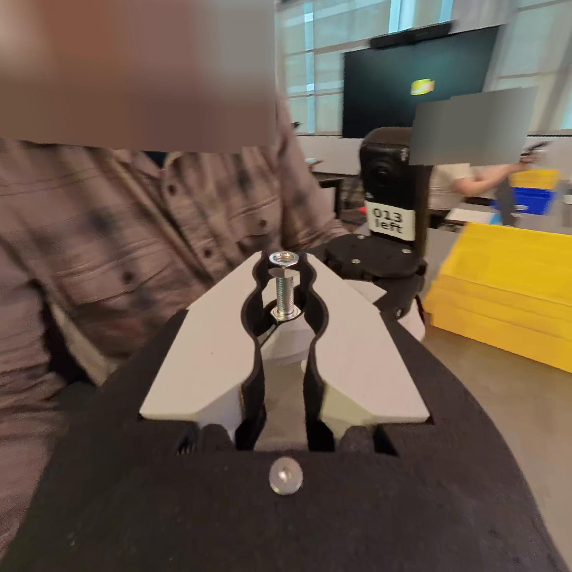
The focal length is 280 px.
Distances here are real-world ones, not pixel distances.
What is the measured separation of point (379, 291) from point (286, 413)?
0.736ft

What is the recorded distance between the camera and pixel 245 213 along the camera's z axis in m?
0.417

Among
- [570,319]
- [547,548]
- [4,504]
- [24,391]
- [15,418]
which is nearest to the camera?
[547,548]

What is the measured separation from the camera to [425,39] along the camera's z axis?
112.75 inches

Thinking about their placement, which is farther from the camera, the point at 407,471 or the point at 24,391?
the point at 24,391

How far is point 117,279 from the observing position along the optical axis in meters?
0.310

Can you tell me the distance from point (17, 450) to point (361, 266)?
0.297 meters

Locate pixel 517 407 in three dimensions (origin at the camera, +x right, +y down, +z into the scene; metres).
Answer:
(0.267, 0.140, 0.323)

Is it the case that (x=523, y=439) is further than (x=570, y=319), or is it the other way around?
(x=570, y=319)

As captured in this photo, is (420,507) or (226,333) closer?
(420,507)

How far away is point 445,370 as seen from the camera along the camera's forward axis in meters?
0.075

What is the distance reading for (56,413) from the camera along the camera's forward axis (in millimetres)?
262

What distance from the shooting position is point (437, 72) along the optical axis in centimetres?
293.1

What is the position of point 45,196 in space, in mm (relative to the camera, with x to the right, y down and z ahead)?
(-231, -87, 267)

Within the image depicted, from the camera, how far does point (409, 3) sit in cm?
388.5

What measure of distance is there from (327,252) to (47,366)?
0.308 m

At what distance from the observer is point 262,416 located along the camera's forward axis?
0.331 metres

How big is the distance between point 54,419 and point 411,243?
1.144ft

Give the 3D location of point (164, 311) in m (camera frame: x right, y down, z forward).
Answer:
(-0.156, 0.032, 0.357)

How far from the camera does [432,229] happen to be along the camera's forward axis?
2.419 feet

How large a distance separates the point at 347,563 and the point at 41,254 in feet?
1.124

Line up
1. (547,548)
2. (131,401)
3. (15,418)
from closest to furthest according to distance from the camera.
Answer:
(547,548)
(131,401)
(15,418)

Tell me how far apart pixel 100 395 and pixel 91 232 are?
0.955ft
